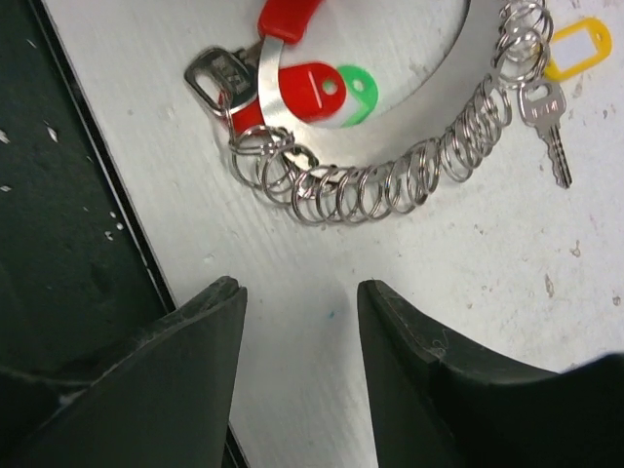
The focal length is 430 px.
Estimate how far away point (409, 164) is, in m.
0.177
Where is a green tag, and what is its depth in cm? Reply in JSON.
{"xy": [361, 85], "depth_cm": 17.0}
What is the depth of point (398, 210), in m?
0.175
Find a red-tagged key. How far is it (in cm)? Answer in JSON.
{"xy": [312, 85], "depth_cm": 16.2}
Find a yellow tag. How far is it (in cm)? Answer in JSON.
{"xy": [582, 41], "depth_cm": 20.5}
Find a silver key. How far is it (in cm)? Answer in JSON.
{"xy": [542, 107], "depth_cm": 19.7}
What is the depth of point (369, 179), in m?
0.171
